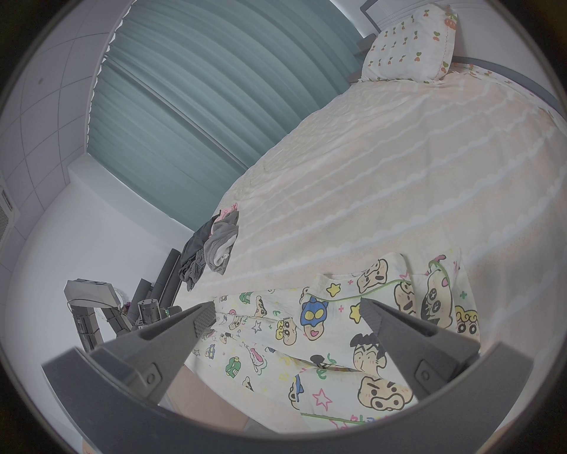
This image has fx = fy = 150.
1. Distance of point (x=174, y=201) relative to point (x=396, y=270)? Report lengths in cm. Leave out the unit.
259.3
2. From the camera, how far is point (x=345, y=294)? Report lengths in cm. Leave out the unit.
18.3
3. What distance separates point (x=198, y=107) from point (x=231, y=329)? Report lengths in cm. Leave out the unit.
177.4
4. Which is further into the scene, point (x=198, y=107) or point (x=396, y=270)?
point (x=198, y=107)
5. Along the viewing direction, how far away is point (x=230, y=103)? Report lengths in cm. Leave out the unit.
113.9
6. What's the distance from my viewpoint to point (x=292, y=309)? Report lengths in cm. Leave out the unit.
22.6
